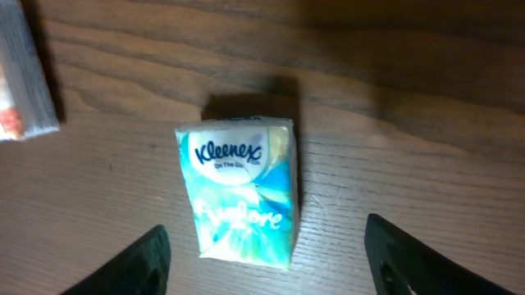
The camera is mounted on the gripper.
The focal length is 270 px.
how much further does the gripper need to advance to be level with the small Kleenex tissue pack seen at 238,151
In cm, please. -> 3.1 centimetres
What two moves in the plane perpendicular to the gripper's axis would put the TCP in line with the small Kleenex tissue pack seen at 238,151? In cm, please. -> left: 0.9 centimetres, then up: 2.2 centimetres
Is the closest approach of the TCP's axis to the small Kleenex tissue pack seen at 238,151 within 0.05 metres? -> yes
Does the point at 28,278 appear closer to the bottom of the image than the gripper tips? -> yes
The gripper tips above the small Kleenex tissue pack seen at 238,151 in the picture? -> no
